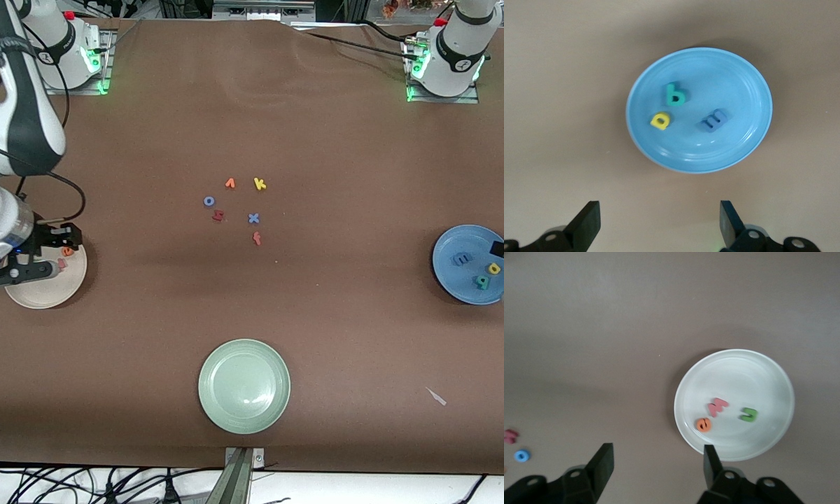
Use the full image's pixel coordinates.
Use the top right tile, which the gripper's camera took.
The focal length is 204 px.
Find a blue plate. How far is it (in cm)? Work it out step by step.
Location: (745, 84)
Edges: (628, 128), (770, 93)
Apparent size = √((770 − 628)² + (128 − 93)²) = 146 px
Actual size ≈ 19.2 cm
Distance from the camera = focal length × actual size ÷ apparent size = 204 × 19.2 ÷ 146 = 26.8 cm
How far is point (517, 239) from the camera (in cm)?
49.2
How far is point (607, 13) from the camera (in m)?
0.229
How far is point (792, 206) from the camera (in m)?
0.407
